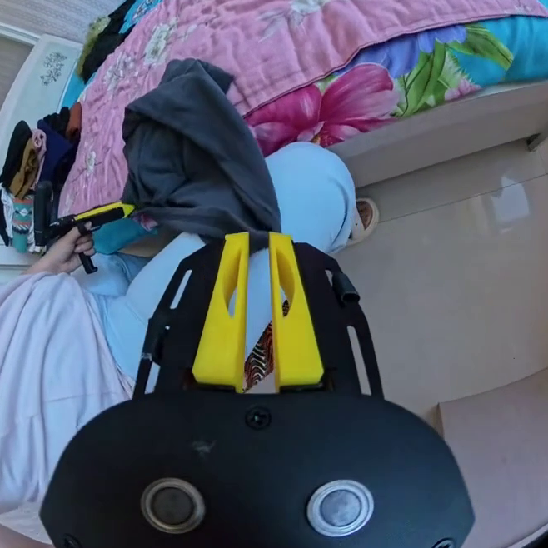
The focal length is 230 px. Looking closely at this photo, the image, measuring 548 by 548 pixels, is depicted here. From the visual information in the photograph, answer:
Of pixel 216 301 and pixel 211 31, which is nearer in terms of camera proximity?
pixel 216 301

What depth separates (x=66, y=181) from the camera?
72.7 centimetres

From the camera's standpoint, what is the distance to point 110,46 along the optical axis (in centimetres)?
62.3

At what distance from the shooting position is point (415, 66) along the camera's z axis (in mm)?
184

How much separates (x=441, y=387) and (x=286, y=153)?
3.160ft

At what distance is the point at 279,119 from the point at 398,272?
0.657 meters

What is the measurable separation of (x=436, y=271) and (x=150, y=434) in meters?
0.864

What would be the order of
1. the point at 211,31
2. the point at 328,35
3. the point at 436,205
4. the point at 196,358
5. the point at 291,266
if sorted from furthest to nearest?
the point at 436,205, the point at 211,31, the point at 328,35, the point at 291,266, the point at 196,358

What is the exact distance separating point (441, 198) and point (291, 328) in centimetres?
83.7

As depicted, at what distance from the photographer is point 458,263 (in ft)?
2.132

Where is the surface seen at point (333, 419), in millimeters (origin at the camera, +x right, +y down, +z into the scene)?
(14, 35, 50)

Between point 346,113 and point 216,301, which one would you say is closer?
point 216,301

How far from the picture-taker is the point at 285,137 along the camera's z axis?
0.311 m

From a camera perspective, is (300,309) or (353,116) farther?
(353,116)

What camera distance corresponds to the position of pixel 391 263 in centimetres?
75.1

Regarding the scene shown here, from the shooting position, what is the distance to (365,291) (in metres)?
0.804

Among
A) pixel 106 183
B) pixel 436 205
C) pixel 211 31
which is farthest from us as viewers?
pixel 436 205

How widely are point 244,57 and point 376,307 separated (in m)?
0.815

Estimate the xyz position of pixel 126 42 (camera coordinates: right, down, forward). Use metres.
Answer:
(-0.607, -0.929, 0.514)

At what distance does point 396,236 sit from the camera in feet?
2.403

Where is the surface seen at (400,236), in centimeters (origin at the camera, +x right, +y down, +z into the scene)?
(43.1, -11.5, 72.5)

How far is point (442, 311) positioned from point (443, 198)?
380 mm

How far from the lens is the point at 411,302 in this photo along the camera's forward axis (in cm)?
73.7
